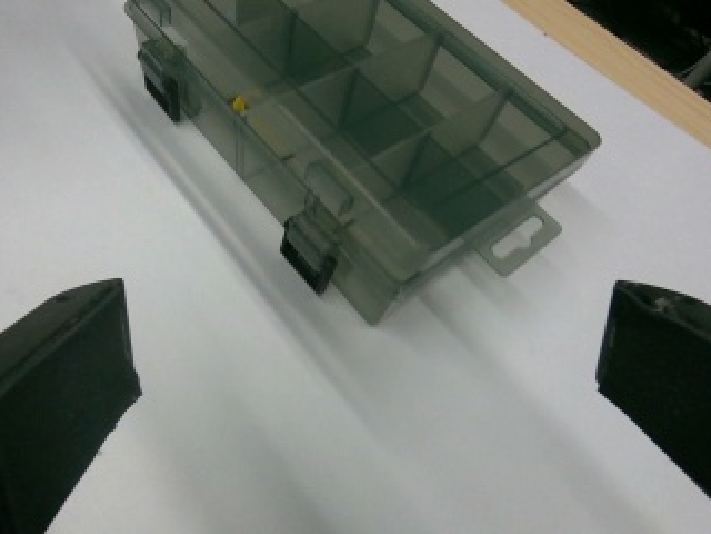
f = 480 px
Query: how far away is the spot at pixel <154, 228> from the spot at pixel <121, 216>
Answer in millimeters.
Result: 16 mm
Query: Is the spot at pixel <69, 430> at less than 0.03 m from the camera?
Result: No
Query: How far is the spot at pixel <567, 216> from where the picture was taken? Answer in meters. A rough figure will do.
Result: 0.26 m
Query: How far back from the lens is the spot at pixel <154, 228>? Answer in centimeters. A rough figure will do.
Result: 21 cm
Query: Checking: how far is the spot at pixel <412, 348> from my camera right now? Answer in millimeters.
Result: 204 mm
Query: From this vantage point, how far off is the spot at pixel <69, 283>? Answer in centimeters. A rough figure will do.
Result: 19 cm
